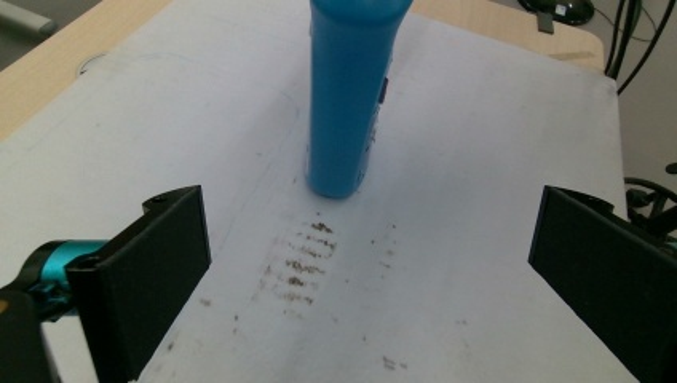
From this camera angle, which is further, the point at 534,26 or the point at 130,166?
the point at 534,26

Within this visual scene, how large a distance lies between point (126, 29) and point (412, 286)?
0.394 m

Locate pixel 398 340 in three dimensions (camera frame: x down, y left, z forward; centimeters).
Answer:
(10.0, -4.0, 23.1)

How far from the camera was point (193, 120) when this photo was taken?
309 millimetres

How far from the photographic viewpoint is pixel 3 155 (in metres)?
0.273

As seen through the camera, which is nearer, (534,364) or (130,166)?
(534,364)

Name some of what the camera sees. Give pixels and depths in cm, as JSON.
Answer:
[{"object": "bottle", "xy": [347, 96], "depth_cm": 19.5}]

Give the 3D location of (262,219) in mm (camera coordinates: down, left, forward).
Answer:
(21, 58, 266)

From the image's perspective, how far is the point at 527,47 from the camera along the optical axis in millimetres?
440

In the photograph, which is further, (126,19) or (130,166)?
(126,19)

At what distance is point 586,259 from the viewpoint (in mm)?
79

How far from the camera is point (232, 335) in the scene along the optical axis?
222mm

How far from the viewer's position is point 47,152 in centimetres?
27.8

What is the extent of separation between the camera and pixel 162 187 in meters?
0.272

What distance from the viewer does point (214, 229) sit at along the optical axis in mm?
258

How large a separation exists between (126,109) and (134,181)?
0.263 feet

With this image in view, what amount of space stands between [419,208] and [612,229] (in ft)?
0.696

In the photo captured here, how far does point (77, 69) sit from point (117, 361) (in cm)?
37.5
